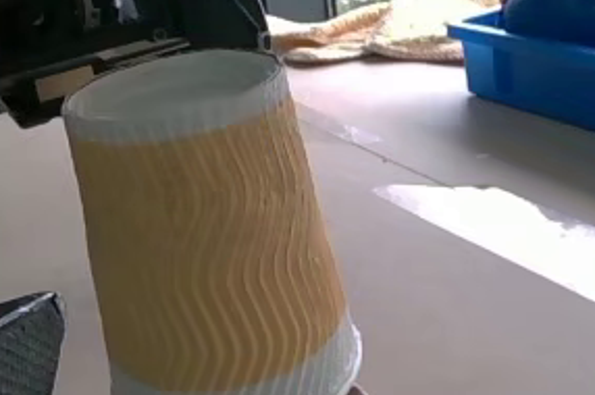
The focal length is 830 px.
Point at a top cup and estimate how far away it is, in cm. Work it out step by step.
Position in the image: (231, 337)
Edges: (93, 274), (325, 235)
Size in pixels = sqrt((325 - 93)**2 + (274 - 235)**2) = 235 px
Actual size ~ 5.5 cm
Distance from the camera = focal length * actual size / size in pixels = 830 * 5.5 / 235 = 19.4 cm
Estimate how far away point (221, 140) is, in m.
0.173
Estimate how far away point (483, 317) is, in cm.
38.3
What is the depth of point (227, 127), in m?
0.173
